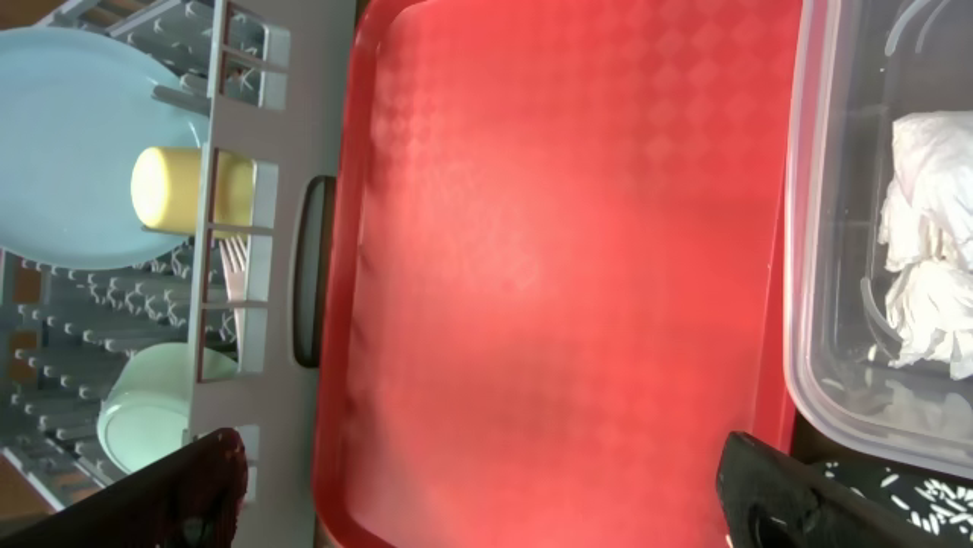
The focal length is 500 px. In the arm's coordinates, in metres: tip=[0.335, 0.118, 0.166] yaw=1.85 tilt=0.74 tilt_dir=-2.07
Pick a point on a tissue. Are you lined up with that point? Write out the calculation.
Tissue: at (929, 242)
Going straight down, the gripper lands at: (676, 363)
Offset right in the image: about 0.089 m
Offset up in the image: about 0.050 m
Image right, in the arm's axes = (cos(yaw), sin(yaw)) = (cos(1.85), sin(1.85)) = (-0.276, 0.961)
Image up, in the arm's axes = (-sin(yaw), cos(yaw)) = (-0.961, -0.276)
Move = offset right * image right + offset up * image up = 0.089 * (-0.276, 0.961) + 0.050 * (-0.961, -0.276) = (-0.073, 0.072) m
Goal = tip + move = (0.335, 0.118) + (-0.073, 0.072) = (0.262, 0.190) m
Length of the move = sqrt((-0.073)^2 + 0.072^2) = 0.103 m
Lined up (within 0.02 m)? 0.103 >= 0.02, so no
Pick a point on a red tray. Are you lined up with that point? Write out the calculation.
Red tray: at (578, 229)
Going straight down, the gripper lands at: (676, 363)
Offset right in the image: about -0.051 m
Offset up in the image: about 0.070 m
Image right, in the arm's axes = (cos(yaw), sin(yaw)) = (cos(1.85), sin(1.85)) = (-0.276, 0.961)
Image up, in the arm's axes = (-sin(yaw), cos(yaw)) = (-0.961, -0.276)
Move = offset right * image right + offset up * image up = -0.051 * (-0.276, 0.961) + 0.070 * (-0.961, -0.276) = (-0.053, -0.068) m
Goal = tip + move = (0.335, 0.118) + (-0.053, -0.068) = (0.282, 0.050) m
Length of the move = sqrt((-0.053)^2 + (-0.068)^2) = 0.086 m
Lined up (within 0.02 m)? 0.086 >= 0.02, so no
